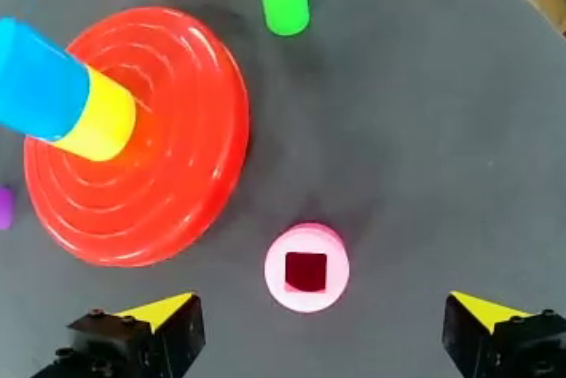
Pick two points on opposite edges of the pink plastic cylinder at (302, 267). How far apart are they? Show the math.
Physical size ~ 3.4 cm
Endpoints: (265, 267), (348, 267)
Size in the image = 348 - 265 = 83 px
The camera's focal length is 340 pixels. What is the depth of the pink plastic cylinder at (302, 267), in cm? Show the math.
Depth = focal length * physical size / size in the image = 340 * 3.4 / 83 = 13.9 cm
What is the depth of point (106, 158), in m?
0.161
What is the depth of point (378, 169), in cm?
19.1
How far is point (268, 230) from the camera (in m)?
0.186
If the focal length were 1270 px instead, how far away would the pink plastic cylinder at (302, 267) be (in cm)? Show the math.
Depth = focal length * physical size / size in the image = 1270 * 3.4 / 83 = 52.0 cm
